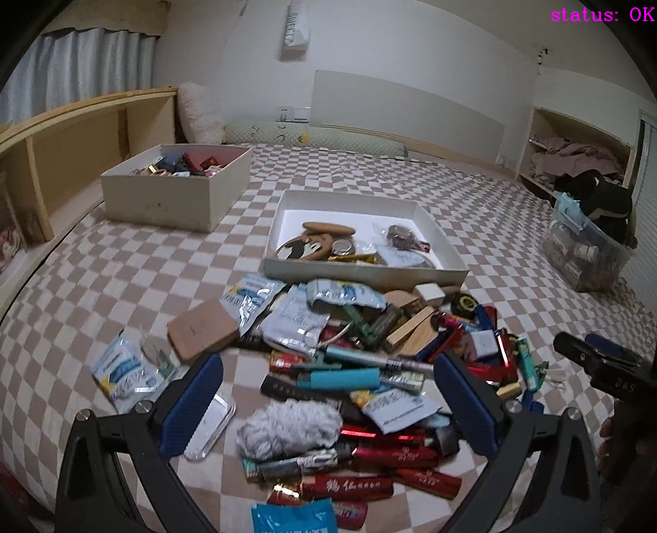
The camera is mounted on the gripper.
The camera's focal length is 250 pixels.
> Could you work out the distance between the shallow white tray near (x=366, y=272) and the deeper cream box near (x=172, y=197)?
~0.382 m
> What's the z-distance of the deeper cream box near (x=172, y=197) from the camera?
~0.398 m
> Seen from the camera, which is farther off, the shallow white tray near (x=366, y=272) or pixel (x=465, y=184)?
pixel (x=465, y=184)
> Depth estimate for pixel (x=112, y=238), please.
~0.367 m
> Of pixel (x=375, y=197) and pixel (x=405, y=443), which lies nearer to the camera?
pixel (x=405, y=443)
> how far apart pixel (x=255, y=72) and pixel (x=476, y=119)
~1.231 m
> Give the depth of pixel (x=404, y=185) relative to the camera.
~0.790 m
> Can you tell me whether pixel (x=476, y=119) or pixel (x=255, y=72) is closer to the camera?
pixel (x=255, y=72)
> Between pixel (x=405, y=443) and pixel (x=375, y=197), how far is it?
~0.499 m
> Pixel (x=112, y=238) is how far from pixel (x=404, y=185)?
~0.851 m
